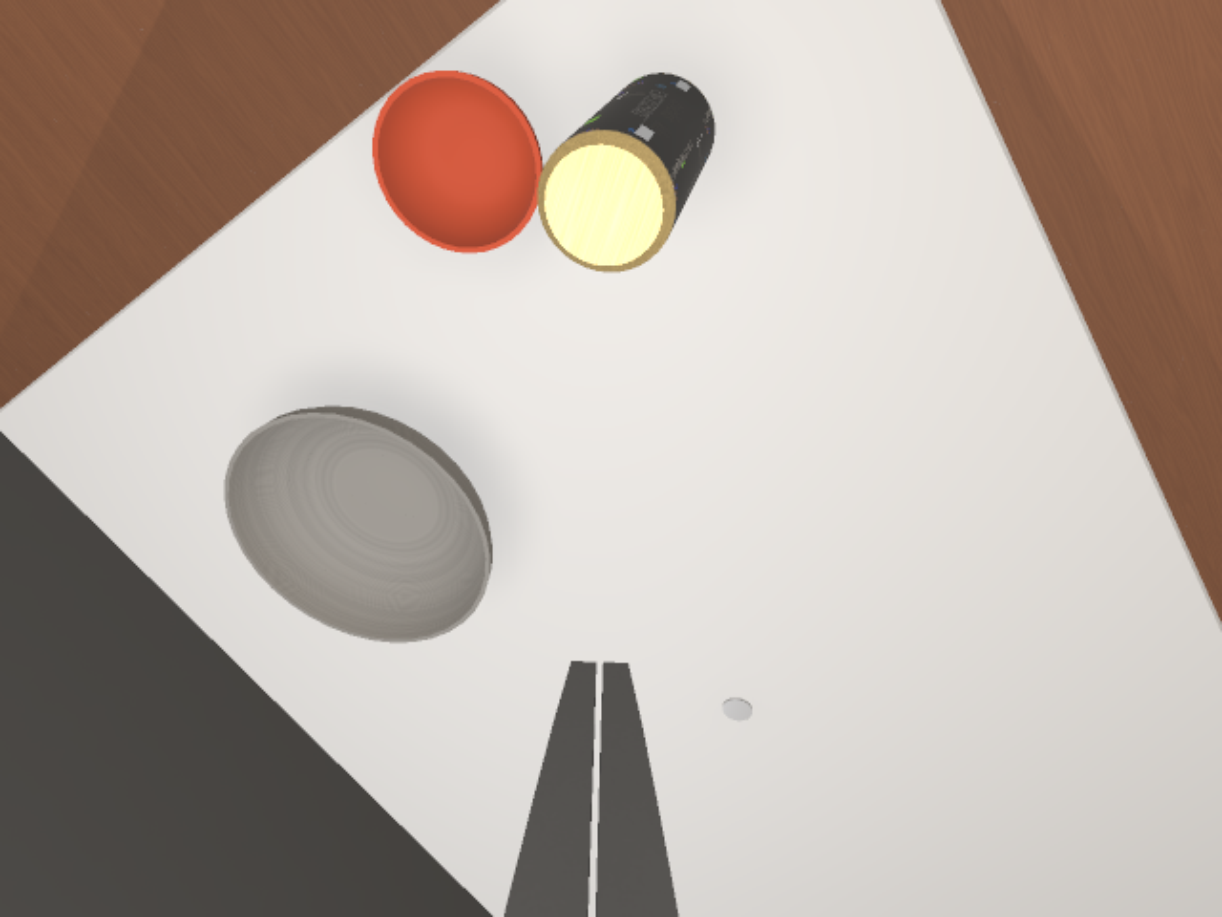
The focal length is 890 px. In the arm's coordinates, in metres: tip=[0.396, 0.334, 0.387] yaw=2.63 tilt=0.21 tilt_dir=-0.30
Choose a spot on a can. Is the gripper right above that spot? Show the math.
Can: pixel (627, 174)
Spot straight below the gripper: (761, 153)
Offset right in the picture ≈ -0.040 m
Offset up in the picture ≈ 0.021 m (measured in the arm's xy plane; from this camera angle, the point appears below the landing spot)
Picture right, in the arm's axes = (cos(yaw), sin(yaw)) = (cos(2.63), sin(2.63)) = (-0.872, 0.490)
Picture up, in the arm's axes = (-sin(yaw), cos(yaw)) = (-0.490, -0.872)
Move = offset right * picture right + offset up * picture up = -0.040 * (-0.872, 0.490) + 0.021 * (-0.490, -0.872) = (0.025, -0.038) m
Target = tip + move = (0.396, 0.334) + (0.025, -0.038) = (0.421, 0.296) m
Distance to move = sqrt(0.025^2 + (-0.038)^2) = 0.045 m
Lined up (within 0.02 m)? 0.045 >= 0.02, so no
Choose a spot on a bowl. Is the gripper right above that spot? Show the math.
Bowl: pixel (457, 161)
Spot straight below the gripper: (761, 153)
Offset right in the picture ≈ -0.156 m
Offset up in the picture ≈ -0.016 m
Picture right, in the arm's axes = (cos(yaw), sin(yaw)) = (cos(2.63), sin(2.63)) = (-0.872, 0.490)
Picture up, in the arm's axes = (-sin(yaw), cos(yaw)) = (-0.490, -0.872)
Move = offset right * picture right + offset up * picture up = -0.156 * (-0.872, 0.490) + (-0.016) * (-0.490, -0.872) = (0.144, -0.062) m
Target = tip + move = (0.396, 0.334) + (0.144, -0.062) = (0.540, 0.272) m
Distance to move = sqrt(0.144^2 + (-0.062)^2) = 0.157 m
Lined up (within 0.02 m)? 0.157 >= 0.02, so no
